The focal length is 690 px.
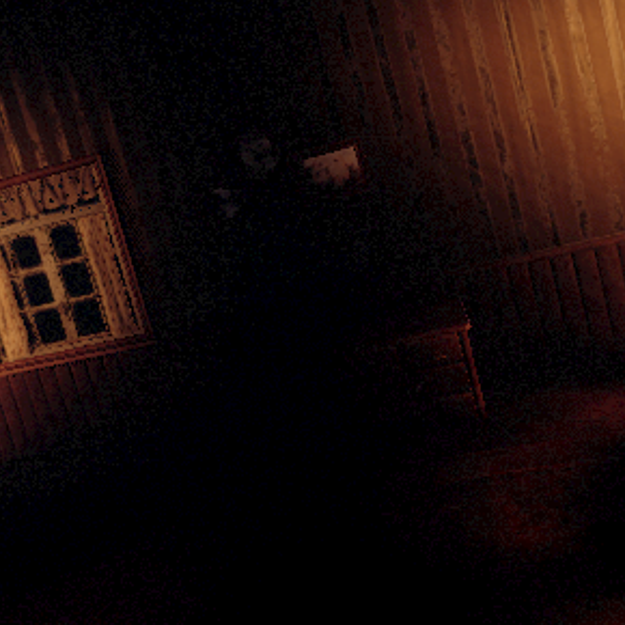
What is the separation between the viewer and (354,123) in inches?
202

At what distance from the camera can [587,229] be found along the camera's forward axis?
17.2ft

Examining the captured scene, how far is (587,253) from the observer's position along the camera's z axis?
5.27 metres

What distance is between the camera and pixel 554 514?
12.9 ft

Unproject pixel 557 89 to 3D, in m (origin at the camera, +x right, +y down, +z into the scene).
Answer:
(1.74, -1.63, 4.95)

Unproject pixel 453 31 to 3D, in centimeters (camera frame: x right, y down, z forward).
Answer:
(102, -207, 487)

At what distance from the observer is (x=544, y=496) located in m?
4.08

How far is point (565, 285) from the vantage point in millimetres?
5365

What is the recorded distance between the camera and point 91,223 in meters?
5.53

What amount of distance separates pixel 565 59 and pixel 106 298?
4.00 m

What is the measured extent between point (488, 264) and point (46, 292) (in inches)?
711

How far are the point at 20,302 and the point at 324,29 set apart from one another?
17753mm

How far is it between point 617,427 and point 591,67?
95.7 inches

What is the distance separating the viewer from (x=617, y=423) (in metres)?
4.59

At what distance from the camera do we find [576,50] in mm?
4851

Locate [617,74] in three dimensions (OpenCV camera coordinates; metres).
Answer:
(2.13, -1.71, 4.88)
